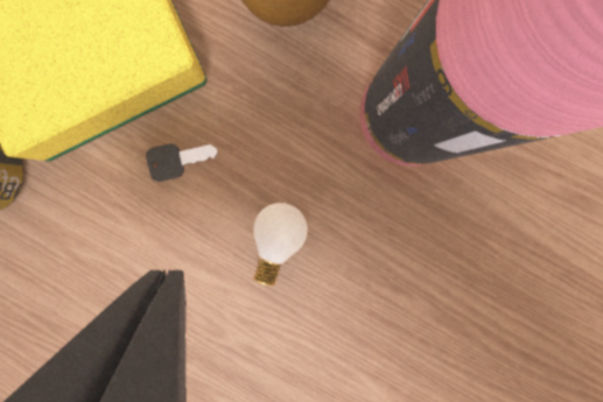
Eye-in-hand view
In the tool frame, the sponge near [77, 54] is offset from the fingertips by 5.7 centimeters left, 8.1 centimeters up and 9.1 centimeters forward.
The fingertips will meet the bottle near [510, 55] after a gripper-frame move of 9.0 centimeters right, 8.0 centimeters up and 3.5 centimeters back.
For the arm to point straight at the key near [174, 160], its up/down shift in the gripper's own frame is 2.3 centimeters up.
